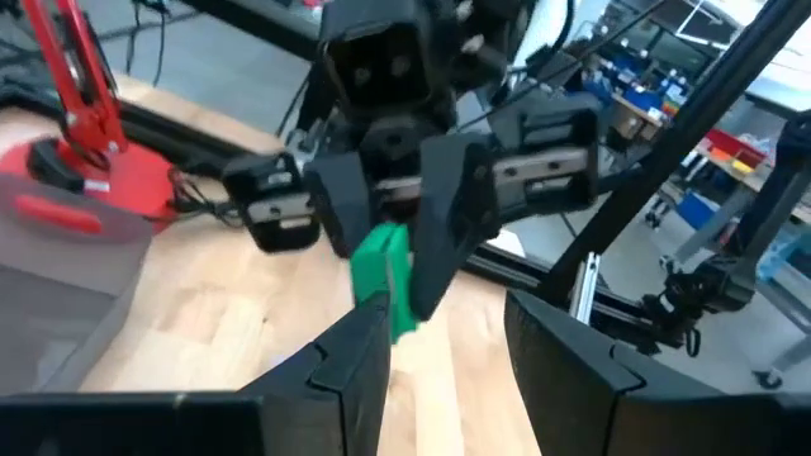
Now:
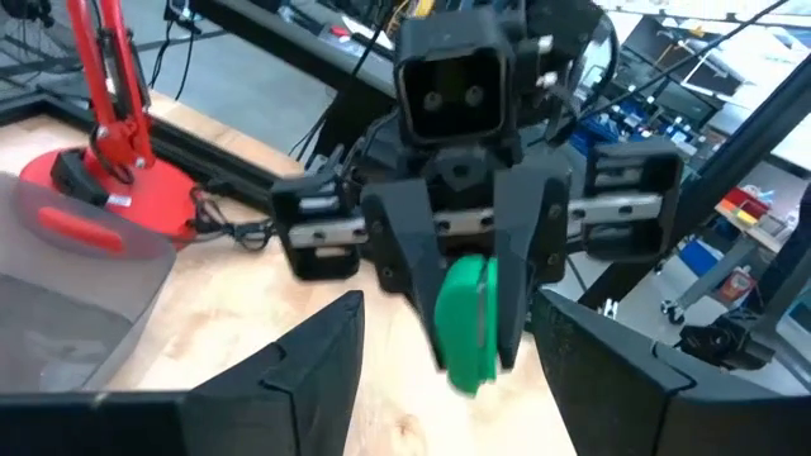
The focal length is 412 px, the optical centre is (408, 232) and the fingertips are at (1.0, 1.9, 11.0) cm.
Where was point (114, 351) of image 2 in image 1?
[99, 327]
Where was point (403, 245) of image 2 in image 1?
[339, 215]
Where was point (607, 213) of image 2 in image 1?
[536, 170]
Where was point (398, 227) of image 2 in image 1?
[335, 199]
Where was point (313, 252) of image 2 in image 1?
[277, 225]
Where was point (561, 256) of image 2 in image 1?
[494, 213]
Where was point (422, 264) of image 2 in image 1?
[356, 231]
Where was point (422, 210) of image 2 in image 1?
[357, 181]
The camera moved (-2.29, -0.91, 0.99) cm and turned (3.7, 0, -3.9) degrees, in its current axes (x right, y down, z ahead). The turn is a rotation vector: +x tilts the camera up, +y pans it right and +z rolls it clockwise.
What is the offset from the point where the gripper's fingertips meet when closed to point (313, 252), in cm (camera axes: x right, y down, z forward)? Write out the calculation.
Same point in image 1: (277, 225)
Lens distortion: small
With the camera's turn undone = (277, 225) rotated by (-3.7, 0, 3.9) degrees = (277, 243)
Shift in x = 277 - 313 = -36 px
Pixels from centre = 277 - 408 = -131 px
Depth = (focal length * move right - pixels from centre * move ahead) / shift = (412 * (-2.29) - (-131) * 0.99) / (-36) = (-943.48 - (-129.69)) / (-36) = -813.79 / (-36) = 22.6 cm
Right of the camera = (x - centre x) * depth / focal length = (313 - 408) * 22.6 / 412 = -5.2 cm
Down from the camera = (y - centre y) * depth / focal length = (252 - 232) * 22.6 / 412 = 1.1 cm
Offset = (right, down, depth) - fingertips = (-5.2, 1.1, 22.6) - (1.0, 1.9, 11.0) = (-6.2, -0.8, 11.6) cm
Would the fingertips close on that exact spot? no
